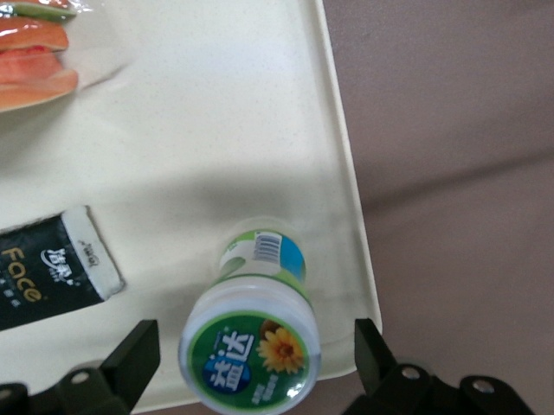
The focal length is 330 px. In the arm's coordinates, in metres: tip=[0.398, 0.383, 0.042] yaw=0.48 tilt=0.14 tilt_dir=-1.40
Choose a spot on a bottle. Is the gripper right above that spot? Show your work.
Bottle: pixel (251, 337)
Spot straight below the gripper: (259, 322)
Offset right in the picture ≈ 0.000 m
Offset up in the picture ≈ 0.015 m, after correcting for the viewing angle (in raw pixels, the point is below the landing spot)
Picture right, in the arm's axes = (cos(yaw), sin(yaw)) = (cos(0.48), sin(0.48)) = (0.887, 0.462)
Picture up, in the arm's axes = (-sin(yaw), cos(yaw)) = (-0.462, 0.887)
Move = offset right * picture right + offset up * picture up = 0.000 * (0.887, 0.462) + 0.015 * (-0.462, 0.887) = (-0.007, 0.013) m
Target = tip + move = (0.398, 0.383) + (-0.007, 0.013) = (0.391, 0.396) m
Length of the move = sqrt((-0.007)^2 + 0.013^2) = 0.015 m
Lined up (within 0.02 m)? 0.015 < 0.02, so yes
